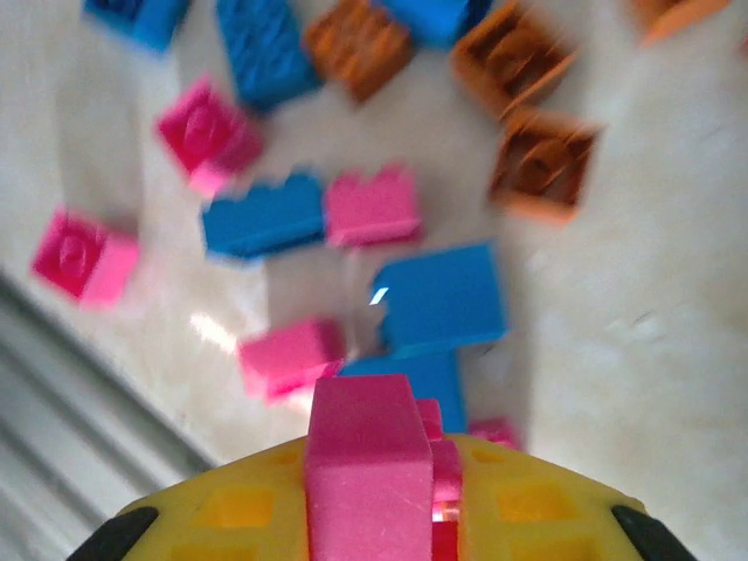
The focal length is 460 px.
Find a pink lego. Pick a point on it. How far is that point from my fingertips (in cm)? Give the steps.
Where the fingertips would meet: at (377, 459), depth ~ 9.3 cm
Pink lego: at (364, 440), depth ~ 6.9 cm
Forward = object depth - fingertip depth = 6.9 - 9.3 = -2.4 cm
Right of the fingertips ~ -0.2 cm
Down from the fingertips ~ -1.2 cm
Total distance = sqrt(forward**2 + right**2 + down**2) = sqrt((-2.4)**2 + (-0.2)**2 + (-1.2)**2) = 2.7 cm
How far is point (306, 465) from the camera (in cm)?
6.5
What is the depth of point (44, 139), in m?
0.228
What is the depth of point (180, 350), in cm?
20.6
